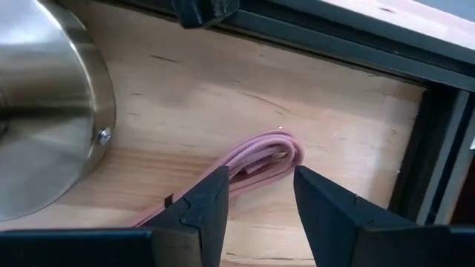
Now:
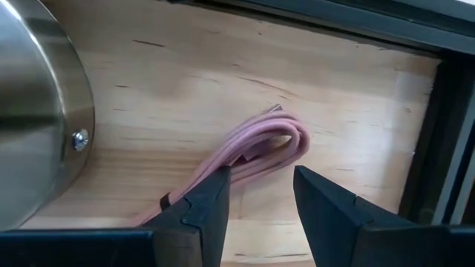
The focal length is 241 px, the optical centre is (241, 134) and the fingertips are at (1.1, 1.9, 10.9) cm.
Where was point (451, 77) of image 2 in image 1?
[433, 105]
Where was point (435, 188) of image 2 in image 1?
[415, 206]
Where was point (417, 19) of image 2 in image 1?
[400, 52]
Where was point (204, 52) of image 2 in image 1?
[211, 69]
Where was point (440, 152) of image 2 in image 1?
[420, 172]
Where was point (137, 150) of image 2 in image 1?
[145, 150]
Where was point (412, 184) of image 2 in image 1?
[395, 202]
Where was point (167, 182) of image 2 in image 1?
[171, 182]
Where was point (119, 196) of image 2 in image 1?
[127, 191]
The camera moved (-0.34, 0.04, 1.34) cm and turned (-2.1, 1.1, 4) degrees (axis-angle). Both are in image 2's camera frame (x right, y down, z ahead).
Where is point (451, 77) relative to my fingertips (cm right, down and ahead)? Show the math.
Same point in image 1: (433, 105)
Lens distortion: small
With the camera's turn undone = (433, 105) rotated by (2.1, -1.1, -4) degrees = (424, 83)
Parallax in x = 424 - 451 = -27 px
Pixels from centre = 424 - 241 = 183 px
Depth = (focal length * move right - pixels from centre * move ahead) / parallax = (241 * (-0.34) - 183 * 1.34) / (-27) = (-81.94 - 245.22) / (-27) = -327.16 / (-27) = 12.1 cm
Right of the camera: about 10.7 cm
Down from the camera: about -2.9 cm
From the fingertips = (right, down, depth) - fingertips = (10.7, -2.9, 12.1) - (1.1, 1.9, 10.9) = (9.6, -4.8, 1.2) cm
Between the fingers? no
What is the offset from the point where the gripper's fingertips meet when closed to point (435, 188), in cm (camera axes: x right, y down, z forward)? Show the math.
Same point in image 1: (415, 206)
Lens distortion: small
With the camera's turn undone = (415, 206) rotated by (2.1, -1.1, -4) degrees = (411, 184)
Parallax in x = 411 - 435 = -24 px
Pixels from centre = 411 - 241 = 170 px
Depth = (focal length * move right - pixels from centre * move ahead) / parallax = (241 * (-0.34) - 170 * 1.34) / (-24) = (-81.94 - 227.8) / (-24) = -309.74 / (-24) = 12.9 cm
Right of the camera: about 10.5 cm
Down from the camera: about 3.0 cm
From the fingertips = (right, down, depth) - fingertips = (10.5, 3.0, 12.9) - (1.1, 1.9, 10.9) = (9.4, 1.1, 2.0) cm
Between the fingers? no
